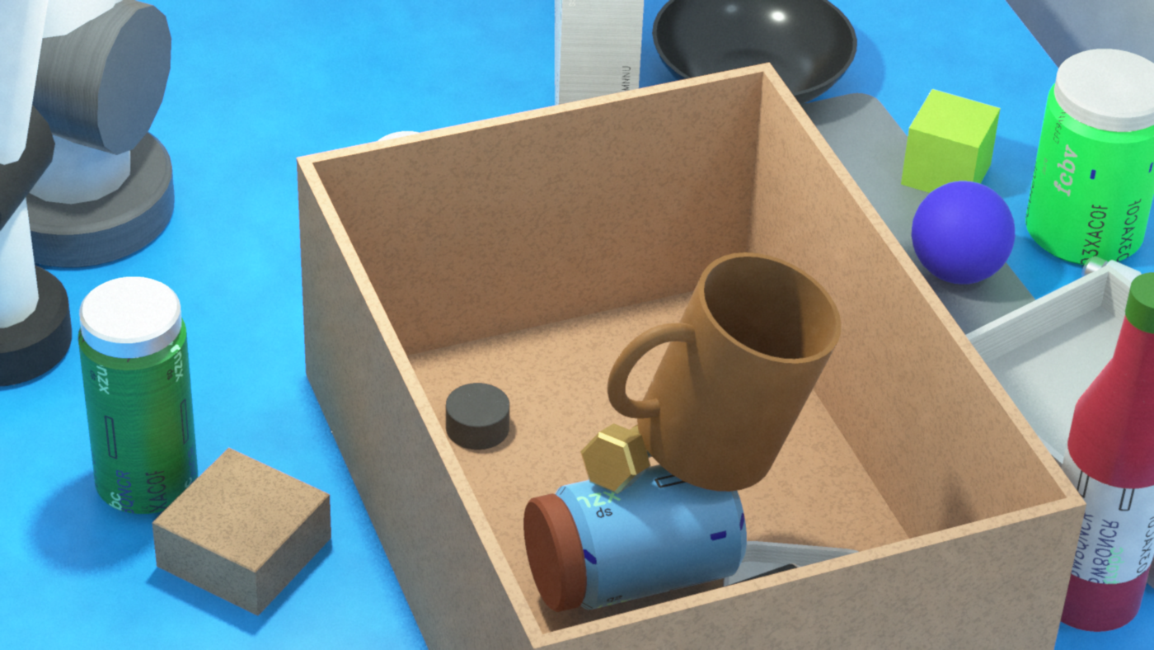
What depth does the camera see the box near (242, 530) at? No need to be exact.
=> Approx. 154 centimetres
Please report the distance between the lens and the jar near (1095, 158). No need to be exact.
=> Approx. 173 centimetres
Tell me the distance between the point at (659, 350) and the jar near (1095, 158). No need to be exact.
=> Approx. 30 centimetres
Find the distance between the box near (242, 530) and the point at (1128, 228). No need to be exact.
=> Approx. 62 centimetres
